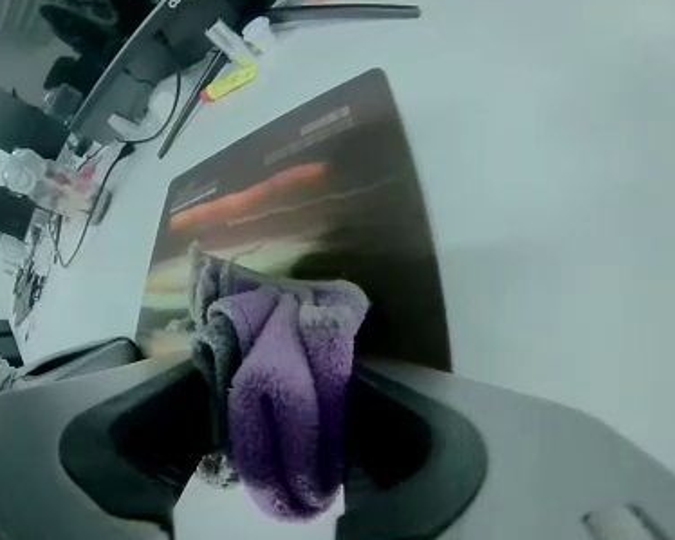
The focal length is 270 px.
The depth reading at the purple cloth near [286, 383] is 8 cm.
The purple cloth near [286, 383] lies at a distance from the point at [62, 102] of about 56 cm.
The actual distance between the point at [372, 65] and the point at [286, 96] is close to 8 cm.
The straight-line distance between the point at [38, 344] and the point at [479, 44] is 87 cm.
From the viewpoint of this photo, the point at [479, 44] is 12 cm away.
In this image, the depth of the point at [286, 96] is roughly 19 cm.
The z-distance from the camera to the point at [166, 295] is 19 cm.
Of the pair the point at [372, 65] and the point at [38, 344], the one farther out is the point at [38, 344].
